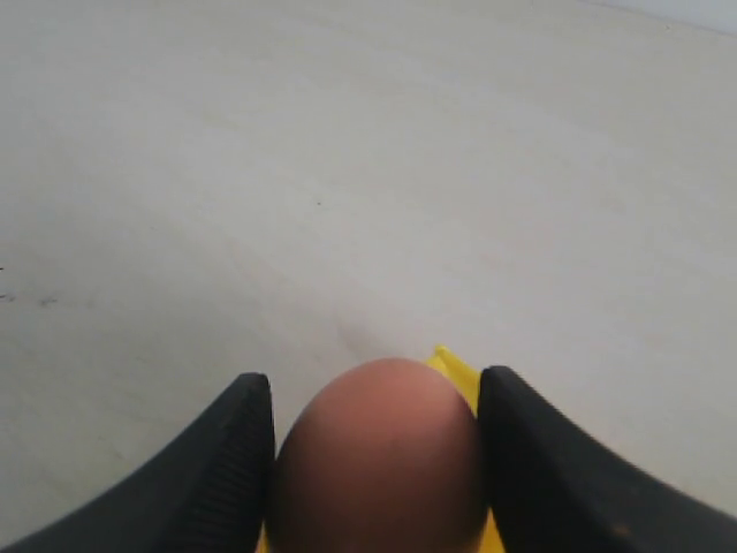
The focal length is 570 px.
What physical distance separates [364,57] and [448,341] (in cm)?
20.8

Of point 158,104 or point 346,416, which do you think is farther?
point 158,104

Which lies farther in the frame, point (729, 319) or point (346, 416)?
point (729, 319)

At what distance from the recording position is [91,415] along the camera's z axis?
21.7 cm

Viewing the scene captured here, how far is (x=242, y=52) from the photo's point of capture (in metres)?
0.371

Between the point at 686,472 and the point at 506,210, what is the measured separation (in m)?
0.124

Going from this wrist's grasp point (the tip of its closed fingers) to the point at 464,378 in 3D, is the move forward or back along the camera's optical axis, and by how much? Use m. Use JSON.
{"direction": "forward", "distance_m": 0.056}

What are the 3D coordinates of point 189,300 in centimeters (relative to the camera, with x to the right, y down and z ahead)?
(-7.7, 2.0, 24.6)

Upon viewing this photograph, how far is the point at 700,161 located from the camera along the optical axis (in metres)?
0.264

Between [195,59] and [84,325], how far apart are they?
203mm

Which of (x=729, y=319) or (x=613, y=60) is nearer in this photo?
(x=729, y=319)

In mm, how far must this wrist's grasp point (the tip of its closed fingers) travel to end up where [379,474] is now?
26

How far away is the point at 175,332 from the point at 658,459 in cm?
18.3

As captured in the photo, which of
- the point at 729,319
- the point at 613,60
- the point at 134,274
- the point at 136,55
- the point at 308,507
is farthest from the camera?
the point at 136,55

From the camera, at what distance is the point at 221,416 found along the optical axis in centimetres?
9.6

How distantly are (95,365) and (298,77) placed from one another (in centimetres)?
20.2

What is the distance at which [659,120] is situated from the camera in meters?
0.284

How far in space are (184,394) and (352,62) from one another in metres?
0.224

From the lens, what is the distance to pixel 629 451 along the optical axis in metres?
0.185

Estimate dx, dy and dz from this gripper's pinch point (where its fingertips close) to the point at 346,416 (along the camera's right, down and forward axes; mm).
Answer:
(-5, -4, -17)

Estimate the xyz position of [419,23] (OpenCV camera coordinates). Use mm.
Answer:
(34, -149, 369)

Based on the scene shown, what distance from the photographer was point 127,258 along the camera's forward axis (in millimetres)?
266

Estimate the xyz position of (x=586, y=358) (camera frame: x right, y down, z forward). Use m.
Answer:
(0.080, 0.038, 0.207)

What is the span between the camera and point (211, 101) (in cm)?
34.0

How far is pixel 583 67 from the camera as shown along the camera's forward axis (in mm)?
320

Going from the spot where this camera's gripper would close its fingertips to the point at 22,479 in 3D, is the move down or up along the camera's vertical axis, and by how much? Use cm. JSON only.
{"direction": "down", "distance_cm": 4.6}

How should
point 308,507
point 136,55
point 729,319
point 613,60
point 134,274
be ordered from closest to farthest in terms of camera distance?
point 308,507
point 729,319
point 134,274
point 613,60
point 136,55
